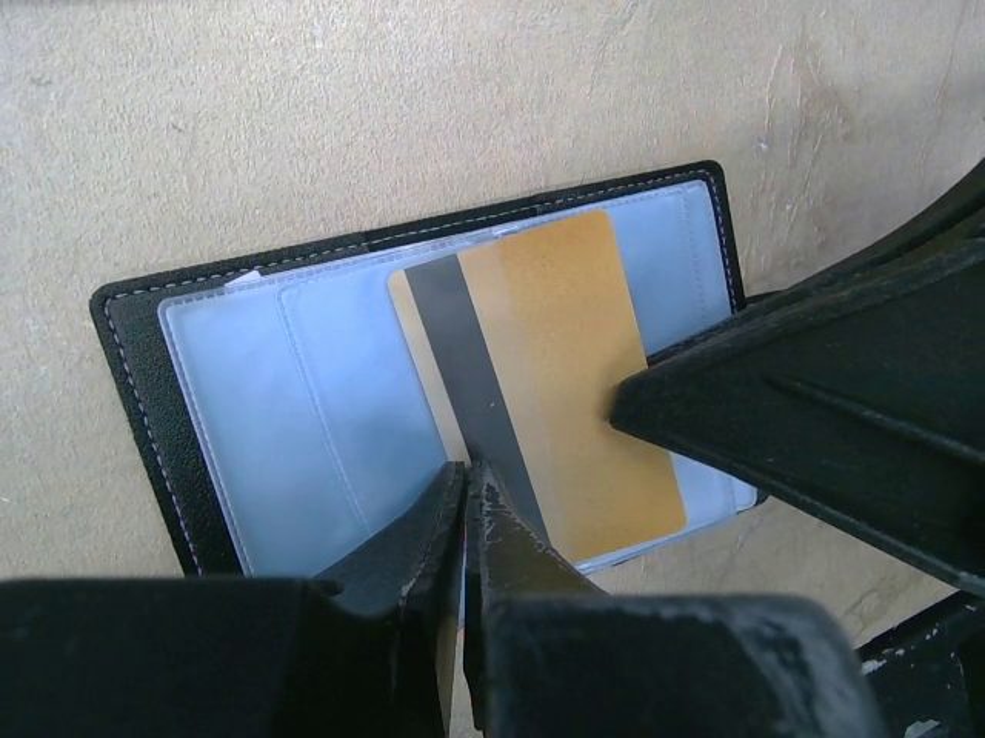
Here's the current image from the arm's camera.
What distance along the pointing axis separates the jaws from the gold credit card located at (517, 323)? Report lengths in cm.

Approx. 2.5 cm

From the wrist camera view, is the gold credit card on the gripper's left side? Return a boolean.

False

